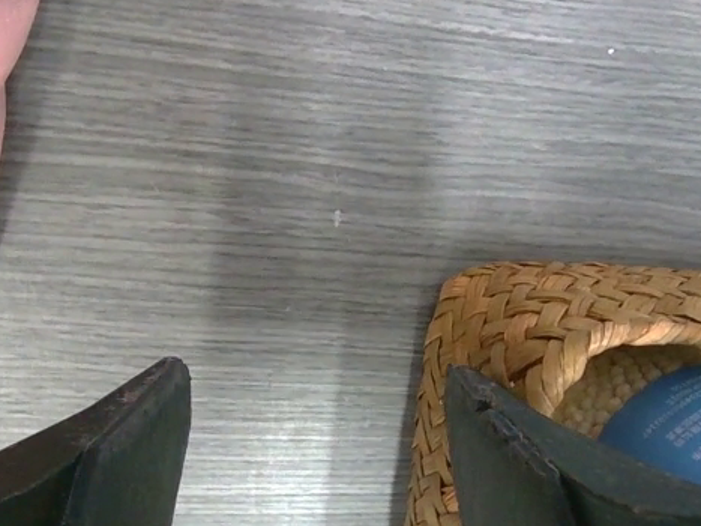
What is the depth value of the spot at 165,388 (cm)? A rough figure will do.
Looks like 12 centimeters.
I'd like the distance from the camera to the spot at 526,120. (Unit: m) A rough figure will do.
Maybe 0.18 meters.
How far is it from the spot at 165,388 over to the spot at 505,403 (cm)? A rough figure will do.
Straight line: 6 centimeters.
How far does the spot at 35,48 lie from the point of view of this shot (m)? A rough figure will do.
Estimated at 0.16 meters.
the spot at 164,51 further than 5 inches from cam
Yes
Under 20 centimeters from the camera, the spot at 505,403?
Yes
